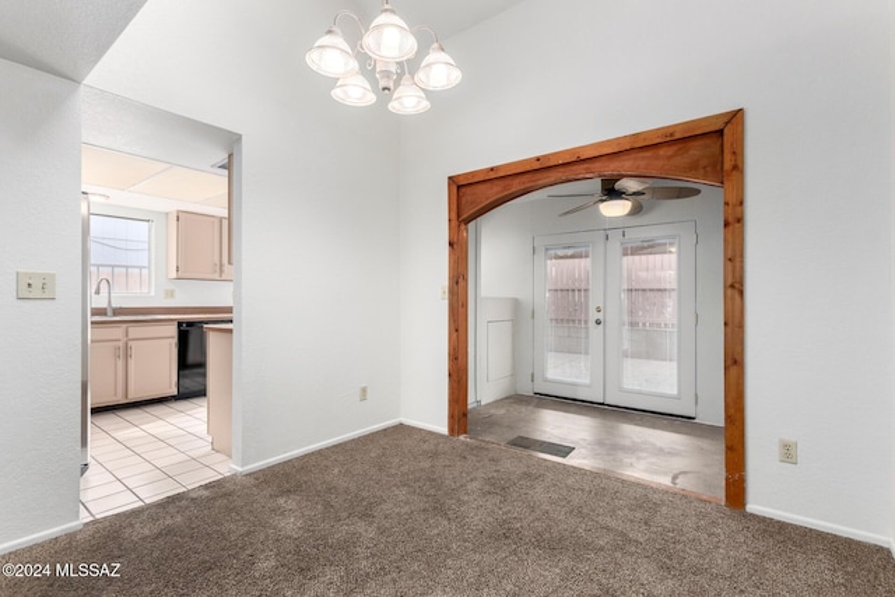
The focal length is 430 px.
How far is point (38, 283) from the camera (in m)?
1.982
